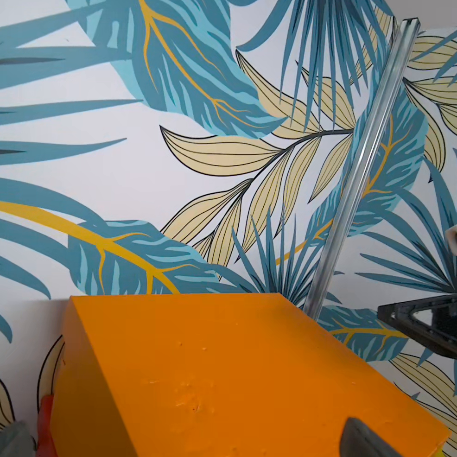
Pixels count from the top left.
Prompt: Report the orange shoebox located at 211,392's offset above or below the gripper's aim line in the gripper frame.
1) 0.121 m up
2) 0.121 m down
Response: 2

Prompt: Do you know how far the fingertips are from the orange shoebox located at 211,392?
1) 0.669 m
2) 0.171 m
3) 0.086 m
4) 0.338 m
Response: 2

